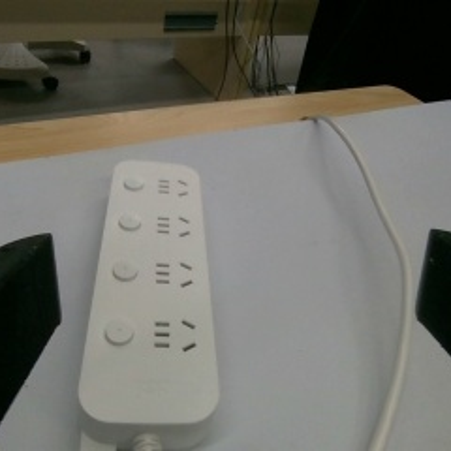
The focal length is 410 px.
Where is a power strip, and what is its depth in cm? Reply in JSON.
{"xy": [151, 301], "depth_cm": 23.0}
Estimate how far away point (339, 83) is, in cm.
127.7
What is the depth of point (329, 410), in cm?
23.3
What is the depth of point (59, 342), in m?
0.236
